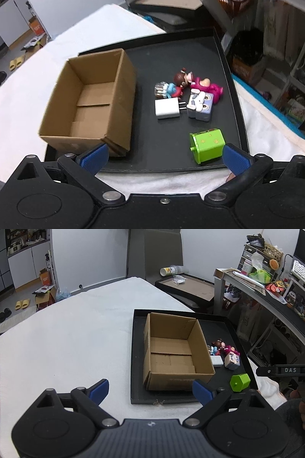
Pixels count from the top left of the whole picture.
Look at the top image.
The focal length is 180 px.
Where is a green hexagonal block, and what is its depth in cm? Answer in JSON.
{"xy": [207, 145], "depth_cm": 26.1}
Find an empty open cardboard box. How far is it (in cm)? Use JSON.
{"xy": [92, 105], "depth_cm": 38.4}
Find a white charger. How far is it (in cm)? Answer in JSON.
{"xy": [167, 107], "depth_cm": 33.9}
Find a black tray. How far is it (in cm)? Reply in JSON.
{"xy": [183, 55], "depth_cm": 43.0}
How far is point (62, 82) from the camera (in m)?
0.335
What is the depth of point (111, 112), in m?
0.262
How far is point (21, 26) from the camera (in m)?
1.802
